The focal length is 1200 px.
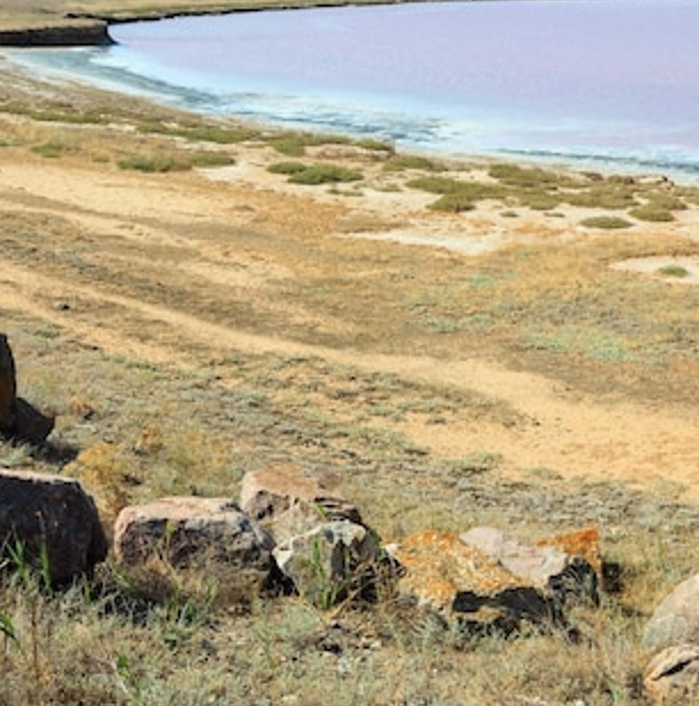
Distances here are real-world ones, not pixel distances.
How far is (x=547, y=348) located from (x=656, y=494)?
7.07 m

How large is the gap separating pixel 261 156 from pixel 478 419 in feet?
103

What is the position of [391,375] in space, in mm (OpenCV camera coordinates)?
(685, 355, 19152)

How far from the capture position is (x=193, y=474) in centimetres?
1268

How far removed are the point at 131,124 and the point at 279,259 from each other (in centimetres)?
2908

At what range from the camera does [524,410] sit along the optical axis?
1770 cm

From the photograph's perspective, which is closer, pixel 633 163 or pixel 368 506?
pixel 368 506

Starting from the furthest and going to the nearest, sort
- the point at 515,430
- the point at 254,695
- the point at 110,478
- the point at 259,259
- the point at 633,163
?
the point at 633,163
the point at 259,259
the point at 515,430
the point at 110,478
the point at 254,695

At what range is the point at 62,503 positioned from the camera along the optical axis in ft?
26.9

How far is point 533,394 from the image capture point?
60.6ft

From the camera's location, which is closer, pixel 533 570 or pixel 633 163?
pixel 533 570

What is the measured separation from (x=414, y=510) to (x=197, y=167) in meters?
31.1

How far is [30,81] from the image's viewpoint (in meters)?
74.2

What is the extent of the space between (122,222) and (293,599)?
23608 millimetres

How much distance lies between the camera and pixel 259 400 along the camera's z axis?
1742 cm

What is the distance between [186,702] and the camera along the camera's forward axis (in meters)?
6.68

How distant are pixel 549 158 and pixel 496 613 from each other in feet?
155

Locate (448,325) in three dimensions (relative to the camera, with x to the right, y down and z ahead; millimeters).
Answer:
(1884, -520, 22602)

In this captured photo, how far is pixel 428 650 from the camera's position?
26.1 ft

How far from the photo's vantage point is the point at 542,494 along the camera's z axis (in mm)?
14060

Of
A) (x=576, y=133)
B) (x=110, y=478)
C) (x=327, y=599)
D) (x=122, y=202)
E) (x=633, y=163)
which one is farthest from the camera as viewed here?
(x=576, y=133)

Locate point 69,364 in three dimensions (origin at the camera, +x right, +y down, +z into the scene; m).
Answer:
(-4.01, 0.14, 17.93)
